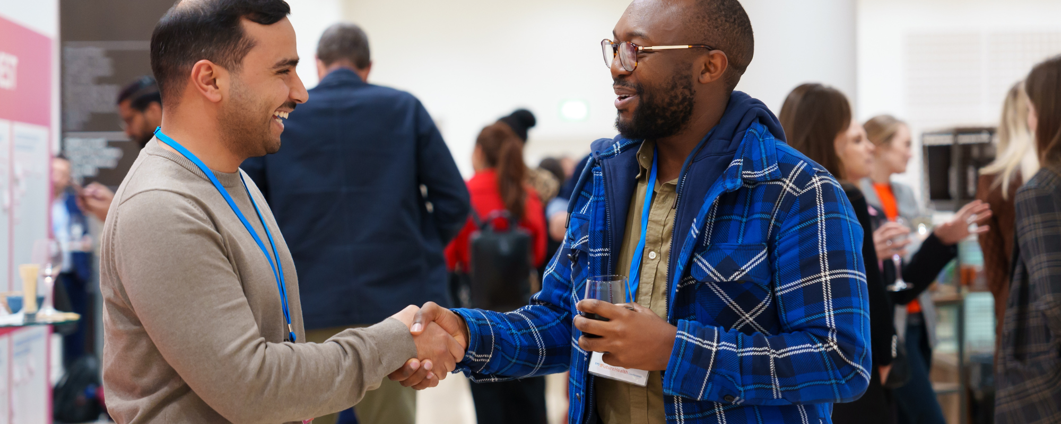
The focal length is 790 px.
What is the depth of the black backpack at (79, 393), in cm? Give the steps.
Edge pixels: (83, 356), (82, 422)
Real span ≈ 37.7 cm
Span in the image = √((83 - 82)² + (422 - 356)²) = 66 px
Distance from the camera = focal length × real span / span in the image = 790 × 37.7 / 66 = 451.3 cm
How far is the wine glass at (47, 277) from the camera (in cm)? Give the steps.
Edge pixels: (45, 238), (52, 314)
Real span ≈ 28.0 cm
Span in the image = √((52 - 45)² + (314 - 238)²) = 76 px
Distance from the camera = focal length × real span / span in the image = 790 × 28.0 / 76 = 291.1 cm
